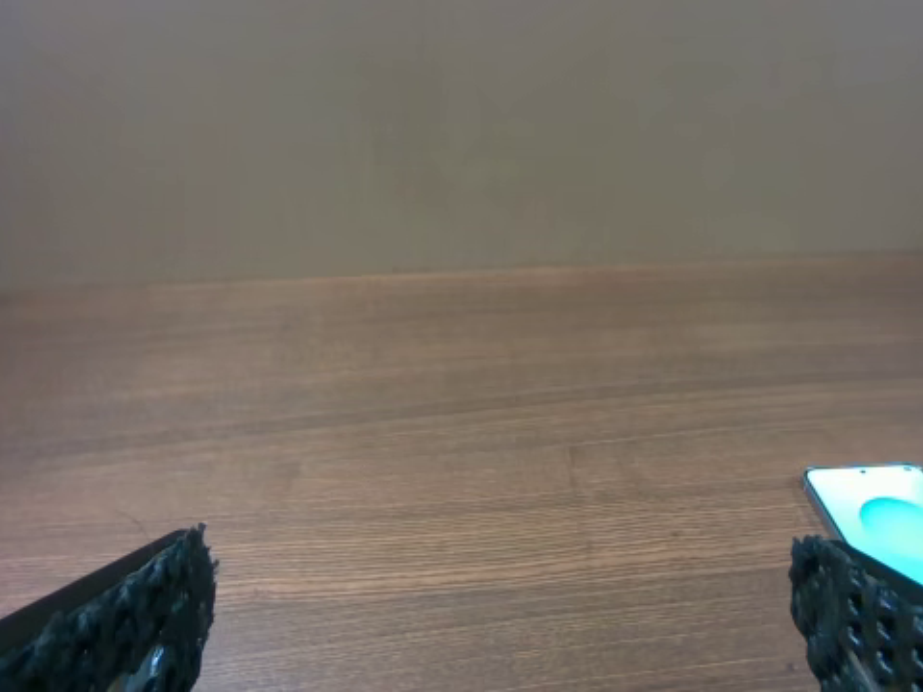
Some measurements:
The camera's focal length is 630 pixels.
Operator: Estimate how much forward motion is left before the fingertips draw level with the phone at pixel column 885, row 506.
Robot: Roughly 19.1 cm
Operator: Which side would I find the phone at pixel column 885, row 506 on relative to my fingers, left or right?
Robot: Right
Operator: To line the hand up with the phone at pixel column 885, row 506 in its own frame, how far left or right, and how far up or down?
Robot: 19.9 cm to the right, then 15.0 cm down
